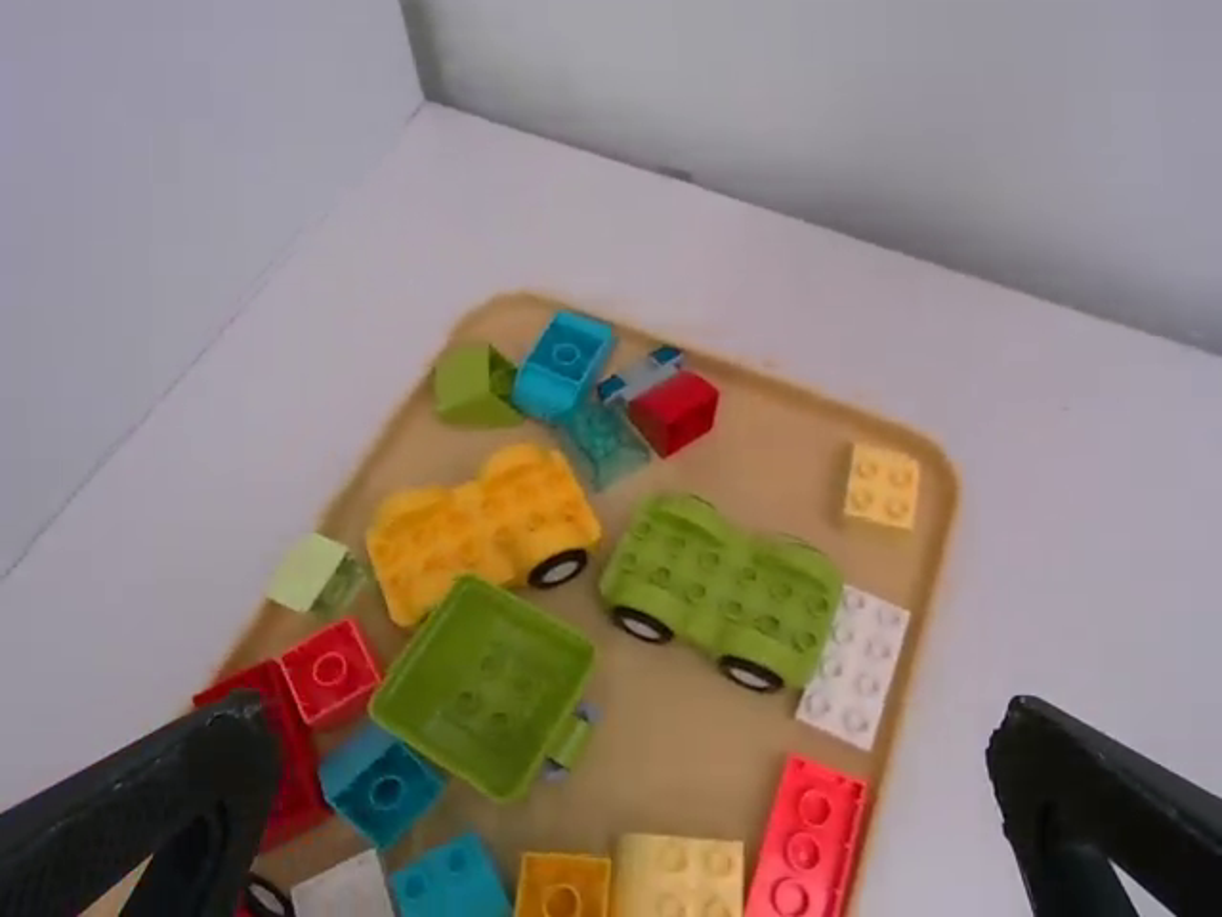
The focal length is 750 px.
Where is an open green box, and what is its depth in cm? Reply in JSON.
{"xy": [482, 684], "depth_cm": 29.9}
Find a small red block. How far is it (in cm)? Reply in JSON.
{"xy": [673, 409], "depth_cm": 35.4}
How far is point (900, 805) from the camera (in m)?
0.301
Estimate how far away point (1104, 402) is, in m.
0.396
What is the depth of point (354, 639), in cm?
30.7
